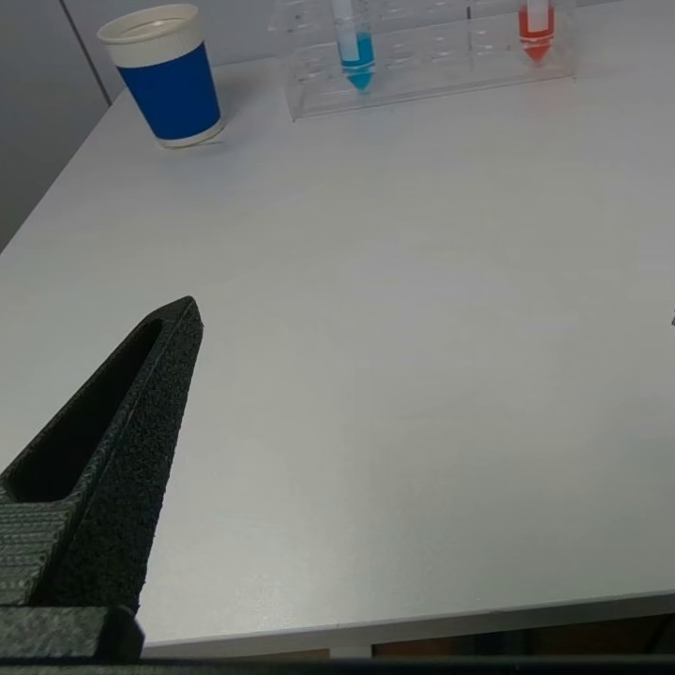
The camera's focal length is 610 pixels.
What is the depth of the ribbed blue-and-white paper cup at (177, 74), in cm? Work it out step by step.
Physical span: about 6.6 cm
Edge pixels: (128, 87), (210, 66)
Span in pixels = sqrt((210 - 128)^2 + (87 - 66)^2) = 85 px
Distance from the camera = focal length * physical span / span in pixels = 610 * 6.6 / 85 = 47.4 cm
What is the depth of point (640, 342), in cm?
27.9
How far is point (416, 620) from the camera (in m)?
0.205
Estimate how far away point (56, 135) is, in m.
0.713
